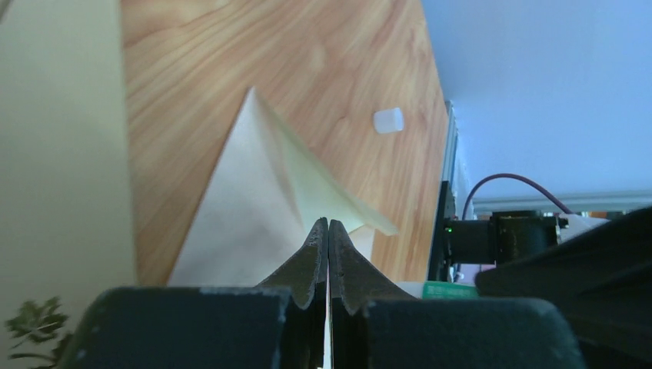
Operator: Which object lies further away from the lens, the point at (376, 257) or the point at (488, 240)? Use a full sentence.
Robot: In this photo, of the point at (376, 257) and the point at (488, 240), the more distant one is the point at (488, 240).
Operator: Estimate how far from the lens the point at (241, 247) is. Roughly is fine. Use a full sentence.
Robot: The estimated depth of the point at (241, 247) from the camera is 14 cm.
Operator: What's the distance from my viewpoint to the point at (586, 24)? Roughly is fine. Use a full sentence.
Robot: Relative to the camera, the point at (586, 24) sits at a depth of 51 cm.
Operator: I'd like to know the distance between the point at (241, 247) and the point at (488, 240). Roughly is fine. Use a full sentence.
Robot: The point at (488, 240) lies at a distance from the point at (241, 247) of about 38 cm.
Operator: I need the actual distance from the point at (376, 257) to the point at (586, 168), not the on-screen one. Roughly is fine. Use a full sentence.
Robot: Between the point at (376, 257) and the point at (586, 168), the distance is 64 cm.
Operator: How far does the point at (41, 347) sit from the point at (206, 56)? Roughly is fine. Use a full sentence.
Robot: Measured in 3D, the distance from the point at (206, 56) to the point at (41, 347) is 11 cm.
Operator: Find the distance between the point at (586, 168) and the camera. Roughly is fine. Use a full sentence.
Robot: The estimated depth of the point at (586, 168) from the camera is 68 cm.
